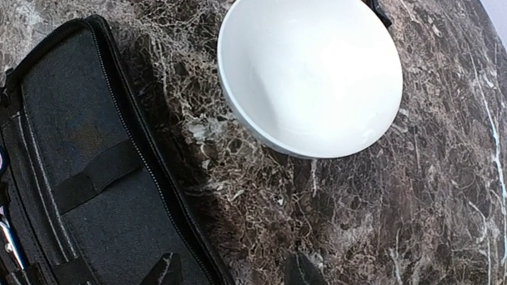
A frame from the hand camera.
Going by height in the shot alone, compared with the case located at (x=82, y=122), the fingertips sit lower.
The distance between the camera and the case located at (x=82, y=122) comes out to 7 inches.
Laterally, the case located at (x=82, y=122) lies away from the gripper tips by 4 inches left.
